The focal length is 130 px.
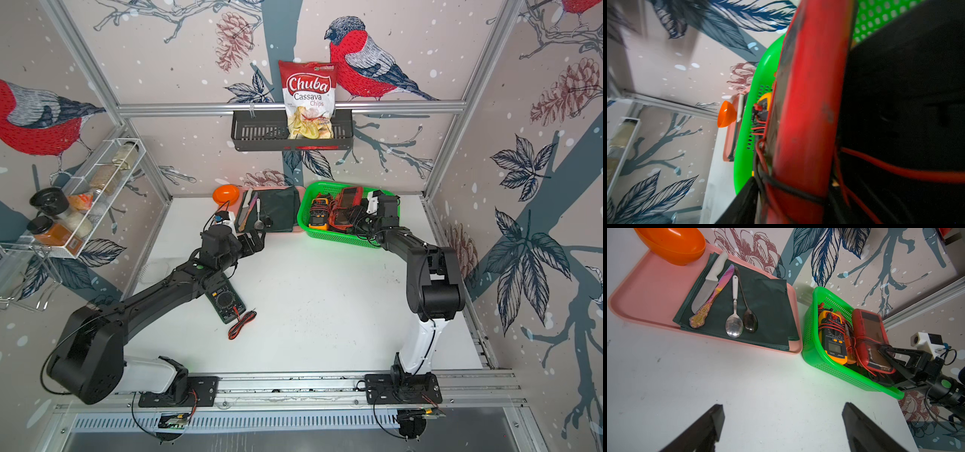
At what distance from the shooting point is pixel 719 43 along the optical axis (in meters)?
0.348

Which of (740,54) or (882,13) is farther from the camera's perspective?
(740,54)

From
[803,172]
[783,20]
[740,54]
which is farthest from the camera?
[740,54]

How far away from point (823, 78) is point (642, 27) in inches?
19.06

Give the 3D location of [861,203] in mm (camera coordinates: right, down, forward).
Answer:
(47, 54, 78)

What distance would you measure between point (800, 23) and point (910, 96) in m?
0.070

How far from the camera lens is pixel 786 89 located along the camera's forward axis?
2.92 inches

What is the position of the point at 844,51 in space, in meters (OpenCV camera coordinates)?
(0.032, -0.031, 0.069)

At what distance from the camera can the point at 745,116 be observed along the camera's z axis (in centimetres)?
25.5

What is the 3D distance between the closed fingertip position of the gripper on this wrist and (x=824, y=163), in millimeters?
42

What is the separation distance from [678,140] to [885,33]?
34.68 inches

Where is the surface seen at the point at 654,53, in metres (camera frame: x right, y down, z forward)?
(-0.407, -0.164, 0.384)

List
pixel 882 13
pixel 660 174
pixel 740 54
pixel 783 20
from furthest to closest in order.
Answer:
pixel 660 174, pixel 740 54, pixel 783 20, pixel 882 13

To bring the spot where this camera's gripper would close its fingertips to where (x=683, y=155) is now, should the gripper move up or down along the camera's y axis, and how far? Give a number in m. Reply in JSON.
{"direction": "down", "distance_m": 0.171}

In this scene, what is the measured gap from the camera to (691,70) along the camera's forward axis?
1.479 ft

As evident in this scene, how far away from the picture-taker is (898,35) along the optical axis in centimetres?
7.4

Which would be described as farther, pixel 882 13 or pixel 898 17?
pixel 882 13

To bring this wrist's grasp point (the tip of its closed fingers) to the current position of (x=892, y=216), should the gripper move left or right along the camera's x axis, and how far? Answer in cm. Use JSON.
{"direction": "right", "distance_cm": 5.4}

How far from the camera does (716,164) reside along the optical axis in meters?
0.608

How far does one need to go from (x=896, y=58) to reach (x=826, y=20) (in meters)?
0.047

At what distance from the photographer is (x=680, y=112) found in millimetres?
682

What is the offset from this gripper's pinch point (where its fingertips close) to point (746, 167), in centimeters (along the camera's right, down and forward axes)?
(-7.5, 4.7, 13.8)

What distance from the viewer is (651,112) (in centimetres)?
61.4

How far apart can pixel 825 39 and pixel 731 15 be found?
1.009ft

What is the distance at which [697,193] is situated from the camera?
0.665m

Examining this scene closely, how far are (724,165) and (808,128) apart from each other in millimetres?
571

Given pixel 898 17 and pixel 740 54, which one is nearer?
pixel 898 17
